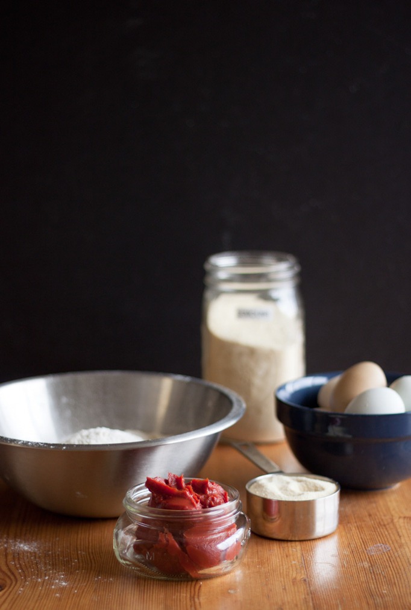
Figure out the length of the brown egg at (356, 384). -> 5.2 centimetres
Figure out the length of the glass jar rim at (143, 509). -> 8.4 centimetres
Figure out the length of the glass mason jar at (253, 334). -> 18.5 centimetres
Tell me how wide the metal measuring cup is. -> 5.8 centimetres
Okay, the glass mason jar at (253, 334) versus the glass jar rim at (143, 509): which one's closer to the camera? -> the glass jar rim
how wide the glass mason jar at (253, 334) is? -> 10.0 centimetres
